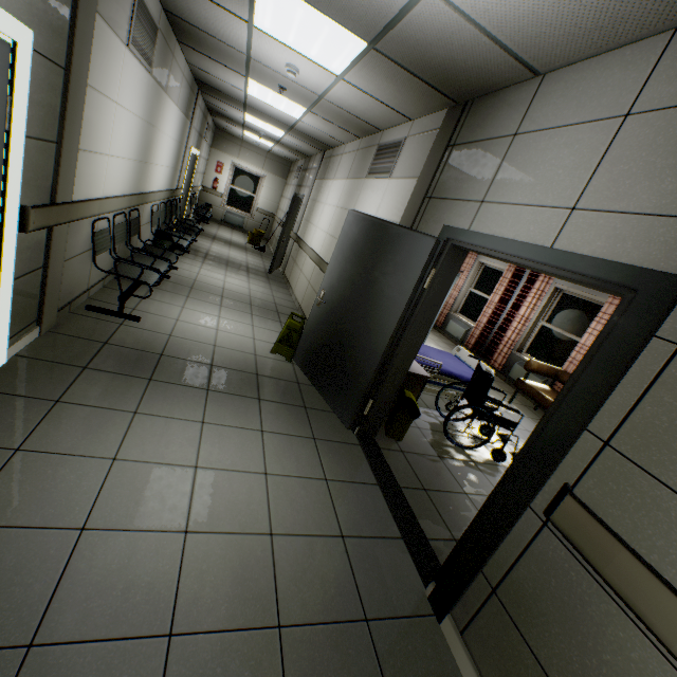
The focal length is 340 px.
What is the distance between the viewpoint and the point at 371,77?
3443mm

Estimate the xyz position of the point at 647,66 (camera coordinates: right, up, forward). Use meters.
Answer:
(1.58, 1.39, 1.73)

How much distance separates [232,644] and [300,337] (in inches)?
126

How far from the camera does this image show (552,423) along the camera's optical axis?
5.55 ft

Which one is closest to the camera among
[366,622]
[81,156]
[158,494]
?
[366,622]

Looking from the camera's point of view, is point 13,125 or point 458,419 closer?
point 13,125

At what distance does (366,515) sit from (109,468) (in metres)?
1.78

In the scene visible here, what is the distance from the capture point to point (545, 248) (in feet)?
6.49

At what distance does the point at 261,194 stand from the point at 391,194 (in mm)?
11295

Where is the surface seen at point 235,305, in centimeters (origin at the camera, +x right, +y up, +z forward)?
(-174, 56, 572)

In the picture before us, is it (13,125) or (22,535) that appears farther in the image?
(13,125)

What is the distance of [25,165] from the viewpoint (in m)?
2.23

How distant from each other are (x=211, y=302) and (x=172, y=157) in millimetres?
3418

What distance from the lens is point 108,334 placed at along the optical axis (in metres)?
3.46

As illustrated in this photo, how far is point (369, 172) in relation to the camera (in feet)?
16.6

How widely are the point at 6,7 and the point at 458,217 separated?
3.00 metres

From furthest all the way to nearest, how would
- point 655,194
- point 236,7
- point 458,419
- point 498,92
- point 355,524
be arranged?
point 458,419
point 236,7
point 498,92
point 355,524
point 655,194

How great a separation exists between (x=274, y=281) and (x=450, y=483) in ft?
20.8

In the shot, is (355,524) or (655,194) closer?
(655,194)

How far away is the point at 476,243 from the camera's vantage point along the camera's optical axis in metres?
2.52

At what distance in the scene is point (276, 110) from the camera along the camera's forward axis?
20.8 feet

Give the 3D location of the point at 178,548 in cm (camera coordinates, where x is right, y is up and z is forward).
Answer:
(-87, -114, 183)

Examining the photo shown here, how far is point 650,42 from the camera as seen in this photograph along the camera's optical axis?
175 centimetres
